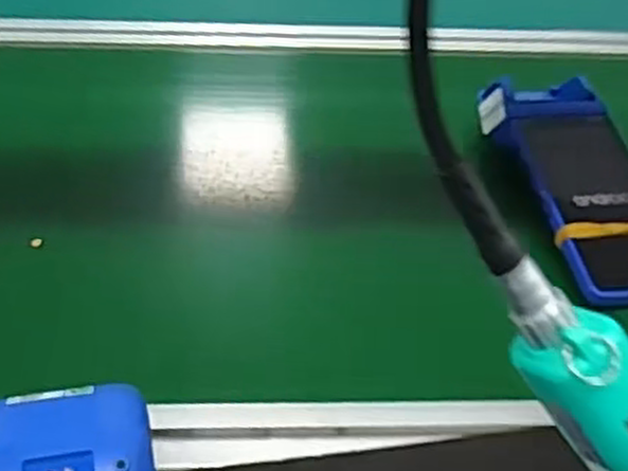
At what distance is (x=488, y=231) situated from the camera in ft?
0.82

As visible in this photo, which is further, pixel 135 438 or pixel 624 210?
pixel 624 210

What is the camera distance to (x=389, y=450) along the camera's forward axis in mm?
435

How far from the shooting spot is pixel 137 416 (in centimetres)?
37.5

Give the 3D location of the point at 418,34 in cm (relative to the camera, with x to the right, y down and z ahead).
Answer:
(2.8, -5.4, 22.1)

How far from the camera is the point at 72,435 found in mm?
354

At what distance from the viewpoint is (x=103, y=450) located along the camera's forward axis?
353 mm

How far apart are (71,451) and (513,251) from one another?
21.1 cm

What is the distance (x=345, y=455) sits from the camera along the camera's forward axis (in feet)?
1.42

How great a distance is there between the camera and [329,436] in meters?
0.46

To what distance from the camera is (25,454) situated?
0.35 m

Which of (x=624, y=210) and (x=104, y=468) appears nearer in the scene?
(x=104, y=468)

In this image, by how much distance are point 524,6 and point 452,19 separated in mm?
108

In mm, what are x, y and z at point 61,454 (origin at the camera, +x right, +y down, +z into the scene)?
(-109, 95, 349)

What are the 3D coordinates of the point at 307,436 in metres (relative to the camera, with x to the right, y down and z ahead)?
(-0.004, 0.112, 0.457)

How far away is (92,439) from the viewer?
0.35 m

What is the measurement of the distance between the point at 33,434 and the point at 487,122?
0.45 meters

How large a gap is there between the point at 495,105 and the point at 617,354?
0.43 metres

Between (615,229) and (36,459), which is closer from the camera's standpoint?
(36,459)

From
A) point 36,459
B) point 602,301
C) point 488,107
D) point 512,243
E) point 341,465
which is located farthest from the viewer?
point 488,107

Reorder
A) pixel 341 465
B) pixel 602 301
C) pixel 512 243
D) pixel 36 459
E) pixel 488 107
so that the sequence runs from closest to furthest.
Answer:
pixel 512 243 < pixel 36 459 < pixel 341 465 < pixel 602 301 < pixel 488 107

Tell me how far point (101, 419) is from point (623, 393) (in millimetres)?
218

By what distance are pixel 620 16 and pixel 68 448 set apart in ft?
3.71
